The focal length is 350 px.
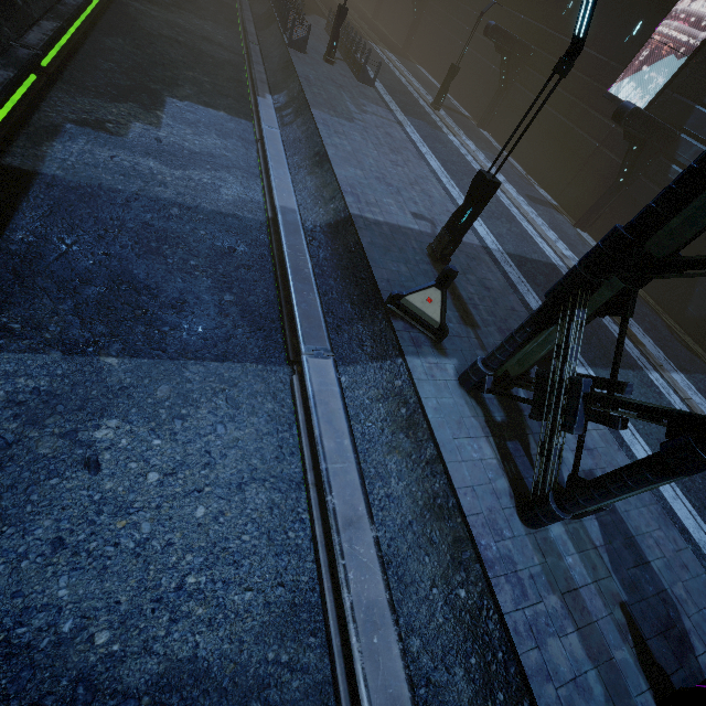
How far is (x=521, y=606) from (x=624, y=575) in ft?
7.91

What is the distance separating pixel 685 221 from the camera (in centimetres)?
473

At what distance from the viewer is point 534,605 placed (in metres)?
4.94

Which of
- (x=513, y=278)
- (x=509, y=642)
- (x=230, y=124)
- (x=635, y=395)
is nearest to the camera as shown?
(x=509, y=642)

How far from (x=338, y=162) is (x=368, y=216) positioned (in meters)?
3.05

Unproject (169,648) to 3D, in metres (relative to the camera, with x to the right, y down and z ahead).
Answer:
(-2.13, 3.43, 4.10)

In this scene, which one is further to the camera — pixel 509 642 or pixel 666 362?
pixel 666 362

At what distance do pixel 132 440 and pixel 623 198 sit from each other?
22136 millimetres

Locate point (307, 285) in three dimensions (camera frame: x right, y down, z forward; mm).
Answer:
(-1026, -1521, 7914)

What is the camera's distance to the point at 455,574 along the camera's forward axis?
5.23 metres

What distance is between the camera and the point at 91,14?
547 inches

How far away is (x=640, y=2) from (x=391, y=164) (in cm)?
1595

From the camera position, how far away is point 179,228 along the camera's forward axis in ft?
28.0

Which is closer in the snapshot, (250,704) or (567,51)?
(250,704)

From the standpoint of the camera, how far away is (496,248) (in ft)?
41.1

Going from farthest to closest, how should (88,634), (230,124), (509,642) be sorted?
(230,124)
(509,642)
(88,634)

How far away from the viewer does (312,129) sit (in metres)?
13.5

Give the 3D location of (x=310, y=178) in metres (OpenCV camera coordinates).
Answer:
(-1.44, -5.93, 11.97)

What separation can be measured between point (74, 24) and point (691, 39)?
2471 cm

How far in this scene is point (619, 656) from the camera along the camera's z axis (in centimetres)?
495

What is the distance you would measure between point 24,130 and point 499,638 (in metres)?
14.1

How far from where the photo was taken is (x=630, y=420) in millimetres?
8852

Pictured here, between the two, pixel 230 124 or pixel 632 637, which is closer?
pixel 632 637
